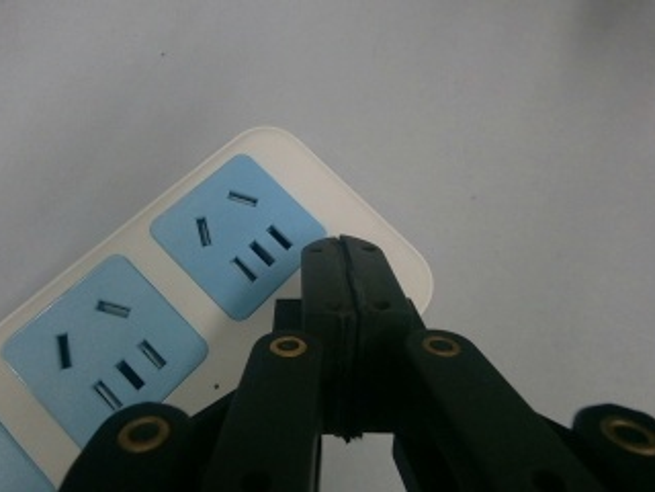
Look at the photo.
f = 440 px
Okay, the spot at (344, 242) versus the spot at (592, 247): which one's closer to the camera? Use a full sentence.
Of the spot at (344, 242) and the spot at (592, 247), the one in front from the camera's view is the spot at (344, 242).

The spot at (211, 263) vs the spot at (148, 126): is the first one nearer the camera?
Yes.

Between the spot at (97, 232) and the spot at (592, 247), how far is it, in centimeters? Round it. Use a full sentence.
As the crow flies, the spot at (592, 247) to the spot at (97, 232) is 17 centimetres.

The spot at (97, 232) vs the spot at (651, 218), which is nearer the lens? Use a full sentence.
For the spot at (97, 232) versus the spot at (651, 218), closer to the camera is the spot at (97, 232).

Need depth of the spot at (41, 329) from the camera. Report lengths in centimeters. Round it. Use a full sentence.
Along the camera's viewing axis, the spot at (41, 329) is 9 centimetres out.

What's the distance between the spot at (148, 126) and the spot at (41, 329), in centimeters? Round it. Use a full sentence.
The real-world distance between the spot at (148, 126) and the spot at (41, 329) is approximately 8 centimetres.

